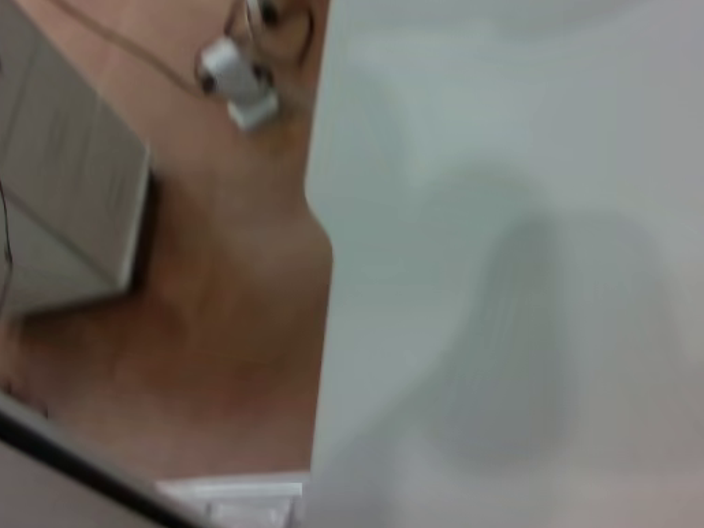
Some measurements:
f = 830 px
[request] Is the gap between the camera and pixel <501, 423> smaller than 20 centimetres?
[reply] no
[request] Tell me how far it is between pixel <104, 267> and pixel <17, 327>. [centimeters] Tell me briefly.
[reply] distance from pixel <104, 267> to pixel <17, 327> is roughly 25.0 centimetres
[request] how far pixel <388, 175> from pixel <501, 423>
[centimeters] Tell me briefly.
[reply] distance from pixel <388, 175> to pixel <501, 423> is roughly 17.1 centimetres
[request] Based on this photo, what's the distance between pixel <533, 225> and pixel <628, 432>? [centimeters] Tell me briefly.
[reply] From pixel <533, 225> to pixel <628, 432> it is 12.3 centimetres.
[request] Give the depth of pixel <533, 225> relative to the camera. [centimeters] Tell me briefly.
[reply] Pixel <533, 225> is at a depth of 44.6 centimetres.
[request] How far back from pixel <628, 432> is pixel <17, 327> along the optical axis? [centimeters] Tell me briefly.
[reply] Measured from the camera, pixel <17, 327> sits behind pixel <628, 432> by 128.1 centimetres.
[request] Camera-to-pixel <64, 168> range? [centimeters] Tell me briefly.
[reply] From the viewpoint of this photo, pixel <64, 168> is 149.5 centimetres away.
